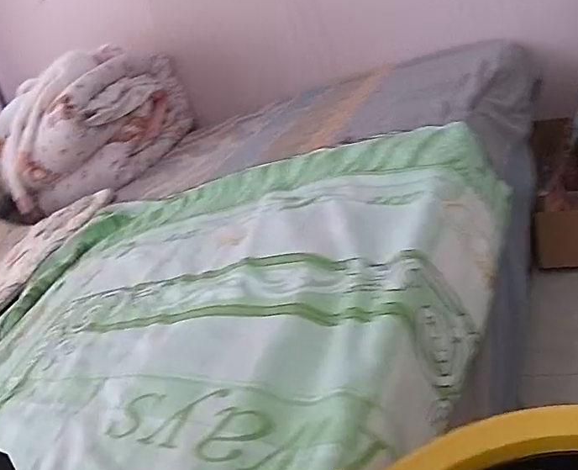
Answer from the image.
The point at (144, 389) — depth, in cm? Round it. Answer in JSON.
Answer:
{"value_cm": 45}
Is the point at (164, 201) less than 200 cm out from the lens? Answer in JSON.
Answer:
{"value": true}
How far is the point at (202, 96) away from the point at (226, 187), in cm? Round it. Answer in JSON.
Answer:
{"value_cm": 110}
